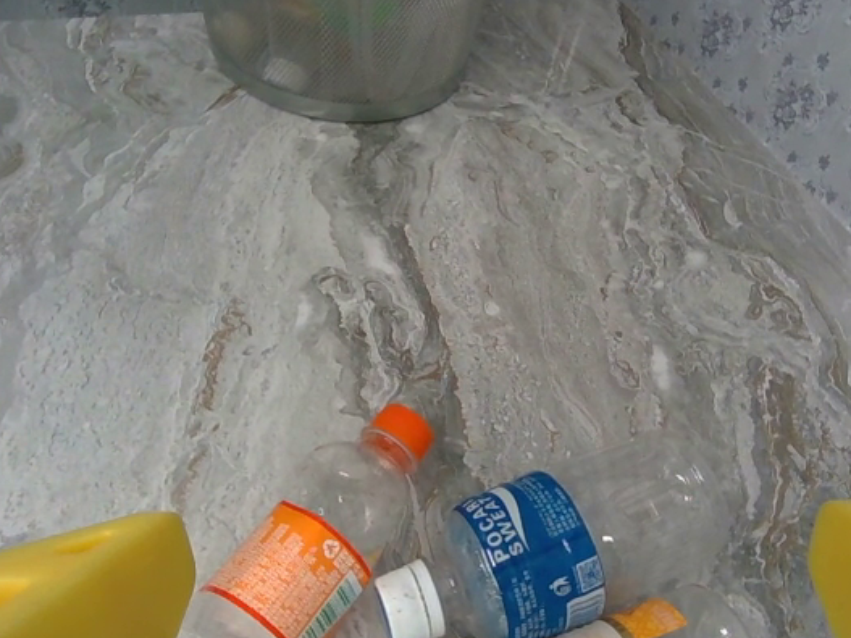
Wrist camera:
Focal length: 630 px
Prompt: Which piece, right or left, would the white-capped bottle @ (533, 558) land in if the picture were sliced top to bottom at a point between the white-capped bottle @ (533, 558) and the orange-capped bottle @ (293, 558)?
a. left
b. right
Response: b

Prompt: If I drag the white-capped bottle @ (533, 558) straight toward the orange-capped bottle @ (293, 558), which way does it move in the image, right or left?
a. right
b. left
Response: b

